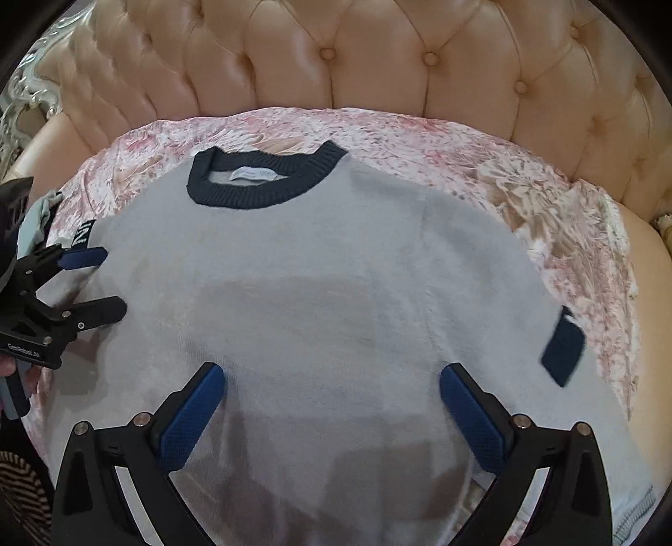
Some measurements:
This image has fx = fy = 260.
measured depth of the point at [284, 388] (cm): 10.2
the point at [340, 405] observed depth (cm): 9.7
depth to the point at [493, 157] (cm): 20.1
